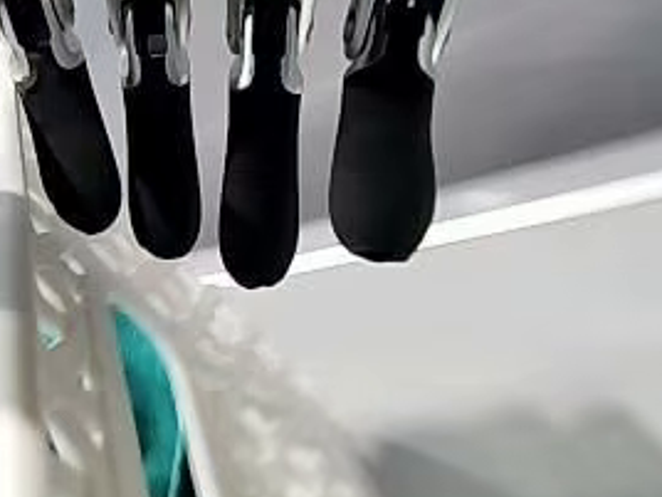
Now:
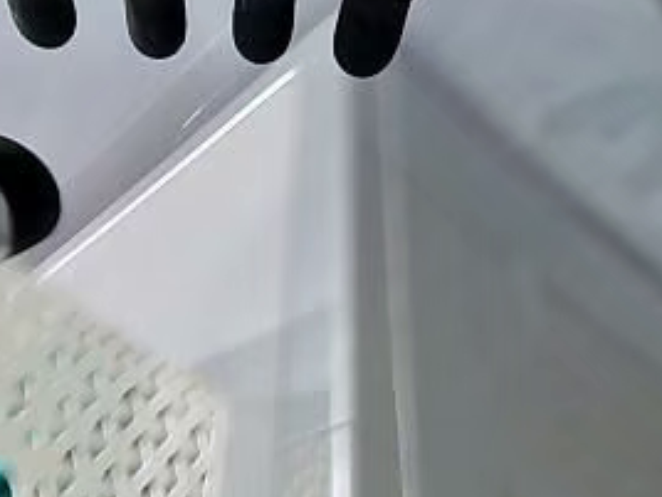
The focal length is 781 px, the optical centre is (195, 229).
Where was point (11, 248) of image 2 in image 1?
on the gripper
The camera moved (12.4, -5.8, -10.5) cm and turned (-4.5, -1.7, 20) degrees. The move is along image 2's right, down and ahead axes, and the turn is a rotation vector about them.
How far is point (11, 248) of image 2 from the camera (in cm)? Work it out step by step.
In image 1: it moves with the camera, so can't triangulate
Depth by eye ≈ 12.1 cm
